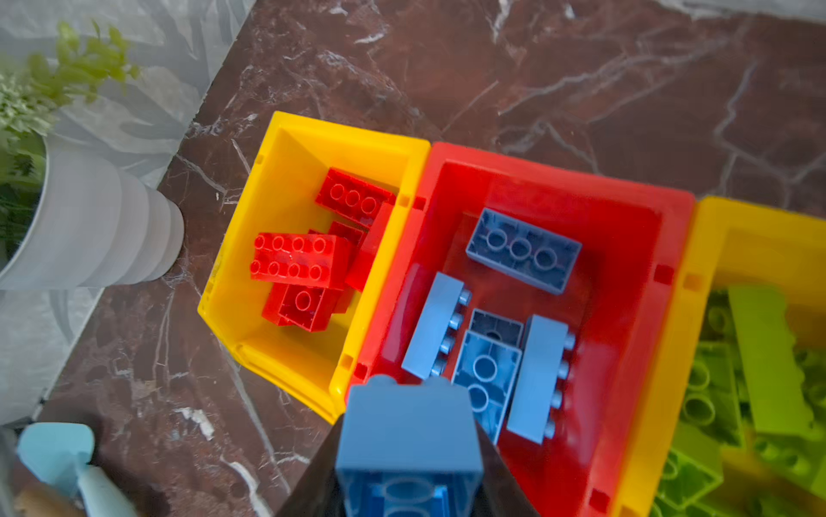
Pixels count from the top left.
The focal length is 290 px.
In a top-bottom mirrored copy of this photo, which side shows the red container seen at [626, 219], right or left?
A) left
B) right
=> B)
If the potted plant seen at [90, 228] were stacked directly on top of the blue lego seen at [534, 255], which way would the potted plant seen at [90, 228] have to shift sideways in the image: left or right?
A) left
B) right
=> B)
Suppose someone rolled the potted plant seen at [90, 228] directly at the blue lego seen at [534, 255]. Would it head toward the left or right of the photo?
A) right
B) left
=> A)
